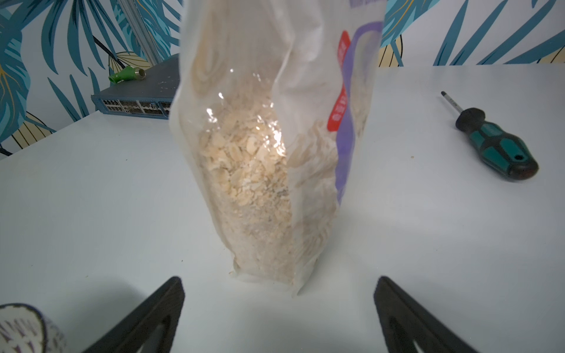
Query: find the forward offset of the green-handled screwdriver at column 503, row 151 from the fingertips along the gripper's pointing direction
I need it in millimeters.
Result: 113
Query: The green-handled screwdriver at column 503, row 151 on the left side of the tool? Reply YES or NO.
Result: NO
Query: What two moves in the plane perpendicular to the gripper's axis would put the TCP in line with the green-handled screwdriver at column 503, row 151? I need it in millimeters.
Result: 209 right, 23 up
